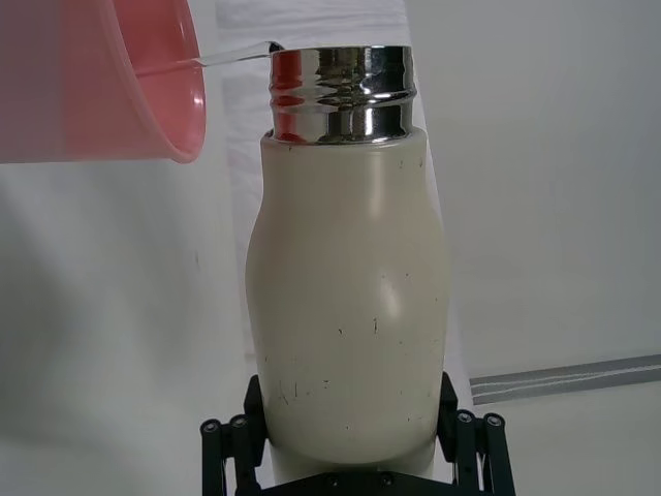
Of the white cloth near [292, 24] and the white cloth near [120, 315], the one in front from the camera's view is the white cloth near [120, 315].
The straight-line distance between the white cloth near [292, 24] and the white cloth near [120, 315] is 59.7 cm.
